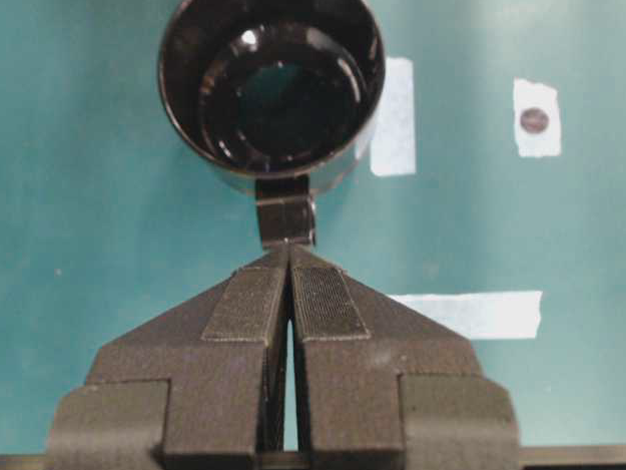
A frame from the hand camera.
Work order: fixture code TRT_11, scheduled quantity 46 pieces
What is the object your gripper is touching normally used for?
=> It looks like a mug, which is normally used for holding drinks.
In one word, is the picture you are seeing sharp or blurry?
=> Blurry
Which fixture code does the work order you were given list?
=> TRT_11
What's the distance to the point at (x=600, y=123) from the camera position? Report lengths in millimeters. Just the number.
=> 256
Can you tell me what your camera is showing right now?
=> A dark gripper is at the handle of a shiny dark mug-like cup above a teal surface with pieces of white tape on it.
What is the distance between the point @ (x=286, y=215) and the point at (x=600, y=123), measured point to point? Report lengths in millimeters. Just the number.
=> 142
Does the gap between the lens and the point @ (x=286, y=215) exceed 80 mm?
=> yes
